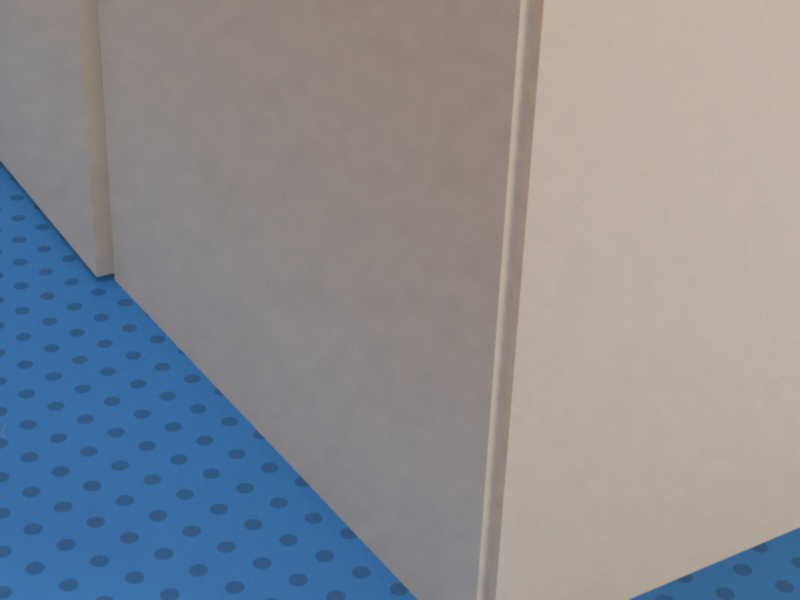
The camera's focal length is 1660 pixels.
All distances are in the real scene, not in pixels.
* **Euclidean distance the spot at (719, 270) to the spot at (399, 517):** 149 mm
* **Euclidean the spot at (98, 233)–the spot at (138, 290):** 36 mm
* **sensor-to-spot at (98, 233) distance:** 797 mm
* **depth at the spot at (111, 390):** 727 mm
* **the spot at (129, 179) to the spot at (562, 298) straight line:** 300 mm
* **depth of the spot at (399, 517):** 610 mm
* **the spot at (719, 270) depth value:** 560 mm
